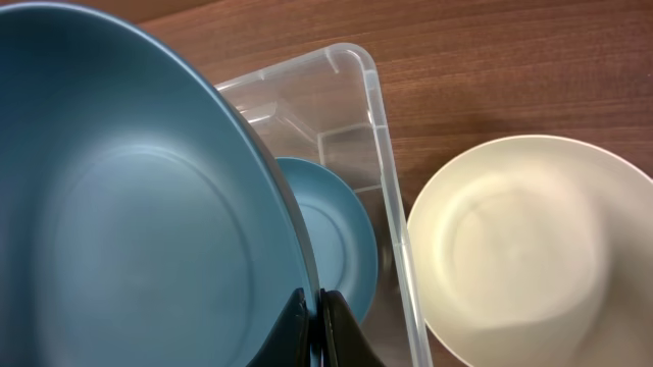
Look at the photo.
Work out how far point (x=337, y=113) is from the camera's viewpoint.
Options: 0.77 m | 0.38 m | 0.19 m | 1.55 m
0.38 m

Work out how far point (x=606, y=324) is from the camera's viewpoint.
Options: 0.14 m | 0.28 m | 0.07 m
0.28 m

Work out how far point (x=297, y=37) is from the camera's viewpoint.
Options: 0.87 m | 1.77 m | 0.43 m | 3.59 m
0.43 m

